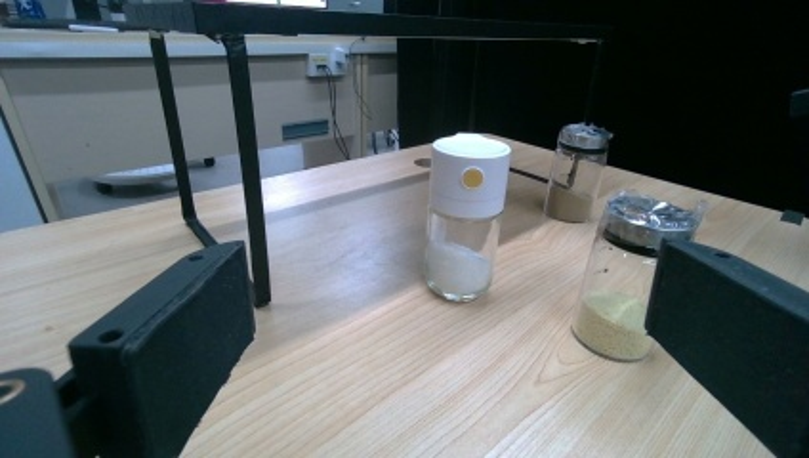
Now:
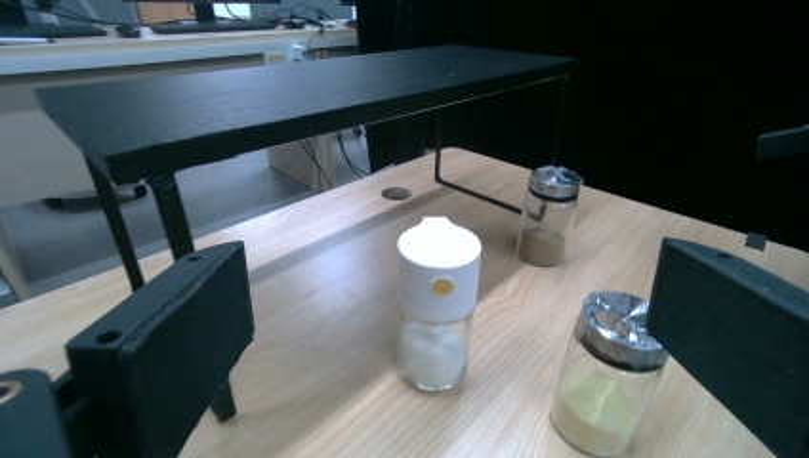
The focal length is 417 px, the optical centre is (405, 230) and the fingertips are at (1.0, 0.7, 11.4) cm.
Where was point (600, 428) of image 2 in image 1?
[621, 326]
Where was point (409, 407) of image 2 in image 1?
[433, 311]
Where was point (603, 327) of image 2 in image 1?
[628, 216]
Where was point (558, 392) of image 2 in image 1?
[580, 301]
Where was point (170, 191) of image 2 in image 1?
[240, 53]
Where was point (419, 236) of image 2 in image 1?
[452, 140]
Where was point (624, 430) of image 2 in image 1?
[645, 332]
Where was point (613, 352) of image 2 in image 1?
[636, 237]
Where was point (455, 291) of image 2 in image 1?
[484, 184]
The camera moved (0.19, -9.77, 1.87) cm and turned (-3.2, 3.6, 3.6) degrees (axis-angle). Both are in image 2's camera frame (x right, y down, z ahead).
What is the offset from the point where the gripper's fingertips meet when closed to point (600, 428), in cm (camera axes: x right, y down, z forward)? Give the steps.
In image 1: (621, 326)
Lens distortion: small
Corrected for the turn = (621, 326) rotated by (3.2, -3.6, -3.6) degrees = (591, 287)
Disparity in y = 287 - 428 = -141 px
Pixels from centre = 287 - 230 = 57 px
Depth = (focal length * move down - pixels from centre * move ahead) / disparity = (417 * (-9.77) - 57 * 1.87) / (-141) = (-4074.09 - 106.59) / (-141) = -4180.68 / (-141) = 29.7 cm
Right of the camera ~ 14.0 cm
Down from the camera ~ 14.2 cm
Offset = (right, down, depth) - fingertips = (14.0, 14.2, 29.7) - (1.0, 0.7, 11.4) = (13.0, 13.5, 18.3) cm
Between the fingers? no
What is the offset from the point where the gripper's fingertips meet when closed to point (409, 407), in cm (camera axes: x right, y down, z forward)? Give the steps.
In image 1: (433, 311)
Lens distortion: small
Corrected for the turn = (433, 311) rotated by (3.2, -3.6, -3.6) degrees = (411, 286)
Disparity in y = 286 - 407 = -121 px
Pixels from centre = 286 - 230 = 56 px
Depth = (focal length * move down - pixels from centre * move ahead) / disparity = (417 * (-9.77) - 56 * 1.87) / (-121) = (-4074.09 - 104.72) / (-121) = -4178.81 / (-121) = 34.5 cm
Right of the camera ~ 0.3 cm
Down from the camera ~ 14.8 cm
Offset = (right, down, depth) - fingertips = (0.3, 14.8, 34.5) - (1.0, 0.7, 11.4) = (-0.7, 14.1, 23.1) cm
Between the fingers? no
